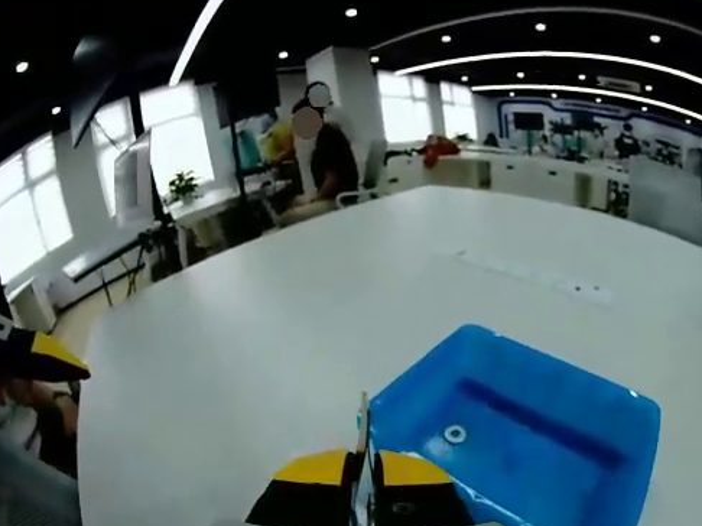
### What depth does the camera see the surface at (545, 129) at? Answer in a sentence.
The surface at (545, 129) has a depth from the camera of 403.0 cm.

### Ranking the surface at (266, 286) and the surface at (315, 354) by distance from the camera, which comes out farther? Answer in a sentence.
Measured from the camera, the farther of the surface at (266, 286) and the surface at (315, 354) is the surface at (266, 286).

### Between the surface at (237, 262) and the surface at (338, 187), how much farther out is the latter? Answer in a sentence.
From the camera, the surface at (338, 187) is more distant than the surface at (237, 262) by 141.5 cm.

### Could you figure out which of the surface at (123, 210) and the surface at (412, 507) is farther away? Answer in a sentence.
Of the surface at (123, 210) and the surface at (412, 507), the one farther from the camera is the surface at (123, 210).

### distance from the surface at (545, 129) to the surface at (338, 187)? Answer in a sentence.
The Euclidean distance from the surface at (545, 129) to the surface at (338, 187) measures 426.7 cm.

